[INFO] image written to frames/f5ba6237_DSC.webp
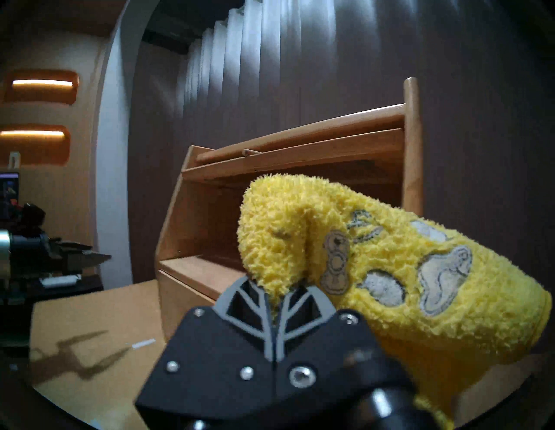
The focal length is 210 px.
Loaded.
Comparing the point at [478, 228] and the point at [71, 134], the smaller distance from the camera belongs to the point at [478, 228].
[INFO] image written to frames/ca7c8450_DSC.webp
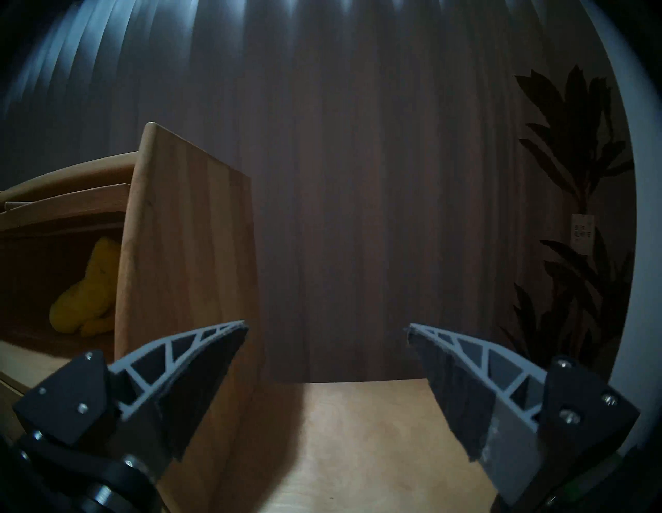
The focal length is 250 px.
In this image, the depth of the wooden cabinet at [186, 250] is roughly 24.6 cm.
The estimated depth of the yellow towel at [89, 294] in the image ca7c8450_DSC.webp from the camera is 26.7 cm.
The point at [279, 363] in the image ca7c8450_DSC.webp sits 106.6 cm from the camera.
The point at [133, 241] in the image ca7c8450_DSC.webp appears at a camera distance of 17.3 cm.
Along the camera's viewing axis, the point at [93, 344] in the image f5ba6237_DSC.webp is 33.4 cm out.
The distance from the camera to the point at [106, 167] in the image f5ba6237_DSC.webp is 148.8 cm.
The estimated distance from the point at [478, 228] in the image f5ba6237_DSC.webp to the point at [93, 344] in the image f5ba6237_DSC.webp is 121.2 cm.
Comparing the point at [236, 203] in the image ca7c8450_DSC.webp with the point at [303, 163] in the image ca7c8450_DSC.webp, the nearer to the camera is the point at [236, 203] in the image ca7c8450_DSC.webp.
